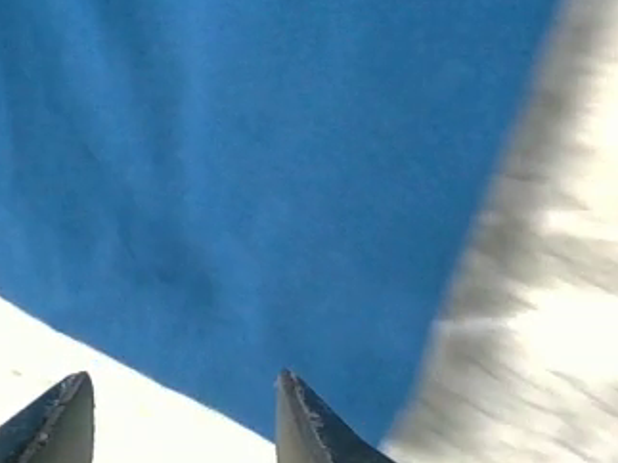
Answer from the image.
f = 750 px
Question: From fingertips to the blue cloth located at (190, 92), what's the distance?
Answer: I'd put it at 11.9cm.

